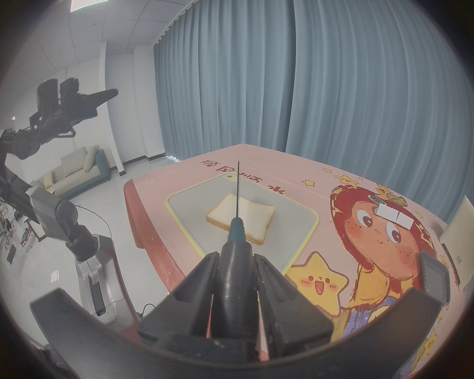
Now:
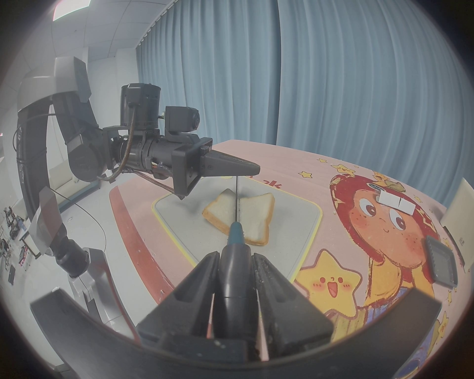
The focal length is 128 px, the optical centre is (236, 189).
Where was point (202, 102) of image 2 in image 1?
[216, 105]
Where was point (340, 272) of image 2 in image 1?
[328, 273]
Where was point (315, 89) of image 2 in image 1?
[327, 98]
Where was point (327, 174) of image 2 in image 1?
[330, 183]
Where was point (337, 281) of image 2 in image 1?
[324, 281]
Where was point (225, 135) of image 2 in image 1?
[236, 139]
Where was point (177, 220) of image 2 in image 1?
[188, 215]
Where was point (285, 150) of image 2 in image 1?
[292, 157]
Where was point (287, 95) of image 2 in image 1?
[299, 103]
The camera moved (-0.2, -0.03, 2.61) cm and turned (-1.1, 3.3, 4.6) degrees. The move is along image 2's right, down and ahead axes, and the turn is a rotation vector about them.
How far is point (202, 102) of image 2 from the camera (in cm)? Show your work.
Match in image 1: (216, 105)
Lens distortion: too large to triangulate
Depth by eye ≈ 125.4 cm
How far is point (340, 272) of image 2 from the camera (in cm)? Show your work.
Match in image 1: (328, 273)
Lens distortion: too large to triangulate
Depth by eye ≈ 10.7 cm
